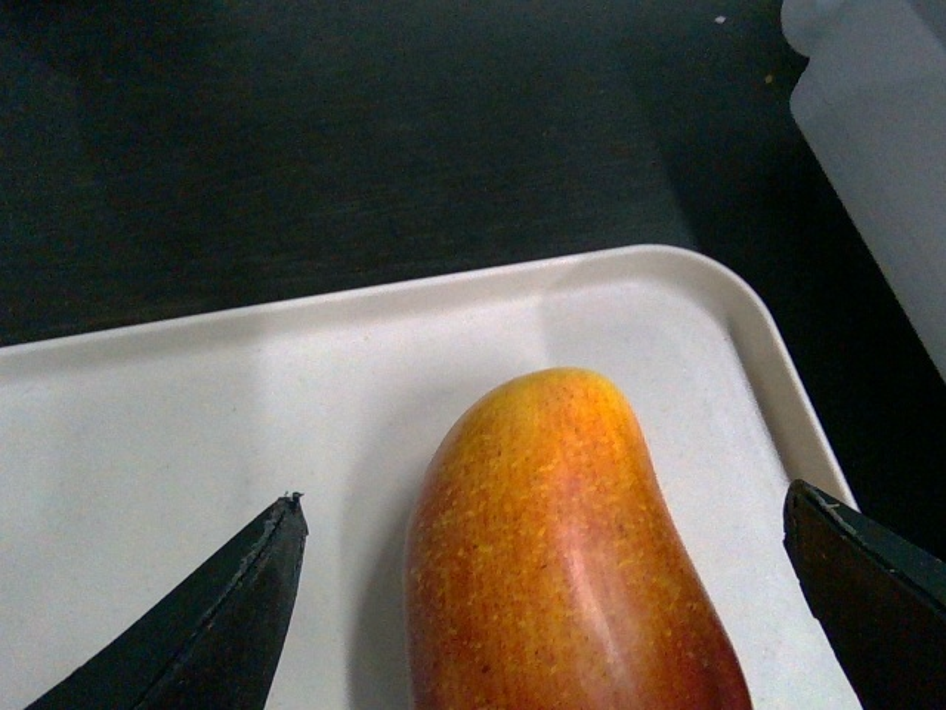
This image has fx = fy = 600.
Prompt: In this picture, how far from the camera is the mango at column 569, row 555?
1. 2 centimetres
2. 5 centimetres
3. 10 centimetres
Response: 3

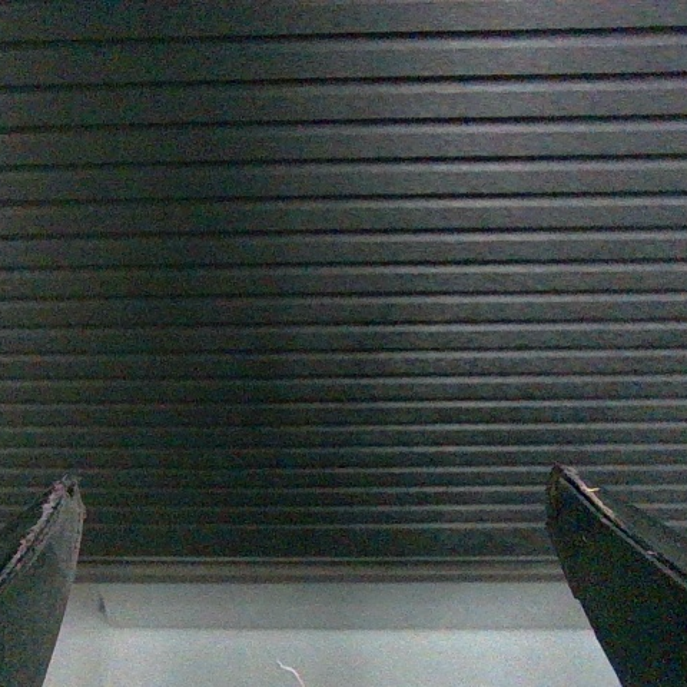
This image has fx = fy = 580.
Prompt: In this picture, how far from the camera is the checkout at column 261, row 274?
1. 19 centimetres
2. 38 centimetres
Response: 2

